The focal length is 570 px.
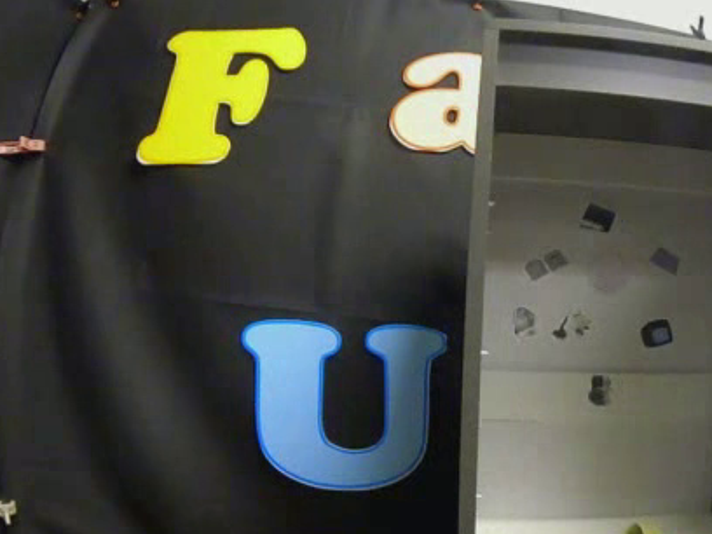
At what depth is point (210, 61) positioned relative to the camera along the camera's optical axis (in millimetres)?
1007

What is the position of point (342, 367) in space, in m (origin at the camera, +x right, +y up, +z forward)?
(-0.026, -0.187, 0.918)

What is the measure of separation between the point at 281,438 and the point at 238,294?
11.09 inches

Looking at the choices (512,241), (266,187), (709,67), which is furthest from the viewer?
(266,187)

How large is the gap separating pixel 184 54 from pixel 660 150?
90.3 centimetres

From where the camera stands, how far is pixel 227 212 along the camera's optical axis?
3.142ft

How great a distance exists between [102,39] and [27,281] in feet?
1.85

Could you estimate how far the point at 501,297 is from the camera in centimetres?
77.9

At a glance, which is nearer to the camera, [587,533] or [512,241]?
[587,533]

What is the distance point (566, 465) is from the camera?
69.9 centimetres

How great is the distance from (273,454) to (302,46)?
0.84 metres

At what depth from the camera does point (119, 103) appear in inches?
38.39

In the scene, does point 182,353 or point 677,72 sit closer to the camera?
point 677,72

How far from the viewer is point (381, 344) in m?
0.92

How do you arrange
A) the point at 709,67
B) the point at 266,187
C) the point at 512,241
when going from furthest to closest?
1. the point at 266,187
2. the point at 512,241
3. the point at 709,67

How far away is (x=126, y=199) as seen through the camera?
3.120 feet

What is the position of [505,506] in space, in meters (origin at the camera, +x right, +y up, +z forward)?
(0.196, -0.387, 0.703)

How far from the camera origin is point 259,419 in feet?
2.95

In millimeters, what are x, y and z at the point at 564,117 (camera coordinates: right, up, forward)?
(264, 228, 674)

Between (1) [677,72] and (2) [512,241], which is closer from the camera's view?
(1) [677,72]

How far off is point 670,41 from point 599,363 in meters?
0.51

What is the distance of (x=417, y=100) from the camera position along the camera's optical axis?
98.5 cm

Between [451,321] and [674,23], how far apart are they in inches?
35.95
